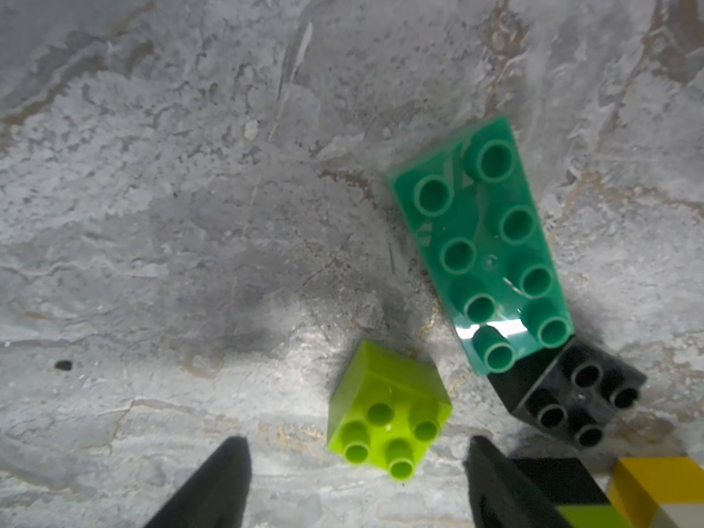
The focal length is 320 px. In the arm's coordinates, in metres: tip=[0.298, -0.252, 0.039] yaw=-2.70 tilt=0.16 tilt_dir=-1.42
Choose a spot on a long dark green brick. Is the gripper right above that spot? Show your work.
Long dark green brick: pixel (484, 241)
Where the gripper would land: (357, 435)
Error right in the picture ~ 0.034 m
Error up in the picture ~ 0.059 m
Picture right, in the arm's axes = (cos(yaw), sin(yaw)) = (cos(-2.70), sin(-2.70)) = (-0.904, -0.427)
Picture up, in the arm's axes = (-sin(yaw), cos(yaw)) = (0.427, -0.904)
Move = error right * picture right + error up * picture up = 0.034 * (-0.904, -0.427) + 0.059 * (0.427, -0.904) = (-0.006, -0.068) m
Goal = tip + move = (0.298, -0.252) + (-0.006, -0.068) = (0.292, -0.320) m
Length of the move = sqrt((-0.006)**2 + (-0.068)**2) = 0.068 m
Lined up (within 0.02 m)? 0.068 >= 0.02, so no
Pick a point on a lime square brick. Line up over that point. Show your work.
Lime square brick: pixel (389, 414)
Where the gripper would land: (357, 435)
Error right in the picture ~ 0.011 m
Error up in the picture ~ 0.008 m
Picture right, in the arm's axes = (cos(yaw), sin(yaw)) = (cos(-2.70), sin(-2.70)) = (-0.904, -0.427)
Picture up, in the arm's axes = (-sin(yaw), cos(yaw)) = (0.427, -0.904)
Move = error right * picture right + error up * picture up = 0.011 * (-0.904, -0.427) + 0.008 * (0.427, -0.904) = (-0.007, -0.012) m
Goal = tip + move = (0.298, -0.252) + (-0.007, -0.012) = (0.291, -0.264) m
Length of the move = sqrt((-0.007)**2 + (-0.012)**2) = 0.014 m
Lined up already (within 0.02 m)? 0.014 < 0.02, so yes
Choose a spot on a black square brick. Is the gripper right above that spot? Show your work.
Black square brick: pixel (573, 401)
Where the gripper would land: (357, 435)
Error right in the picture ~ 0.070 m
Error up in the picture ~ 0.009 m
Picture right, in the arm's axes = (cos(yaw), sin(yaw)) = (cos(-2.70), sin(-2.70)) = (-0.904, -0.427)
Picture up, in the arm's axes = (-sin(yaw), cos(yaw)) = (0.427, -0.904)
Move = error right * picture right + error up * picture up = 0.070 * (-0.904, -0.427) + 0.009 * (0.427, -0.904) = (-0.059, -0.038) m
Goal = tip + move = (0.298, -0.252) + (-0.059, -0.038) = (0.239, -0.290) m
Length of the move = sqrt((-0.059)**2 + (-0.038)**2) = 0.070 m
Lined up (within 0.02 m)? 0.070 >= 0.02, so no
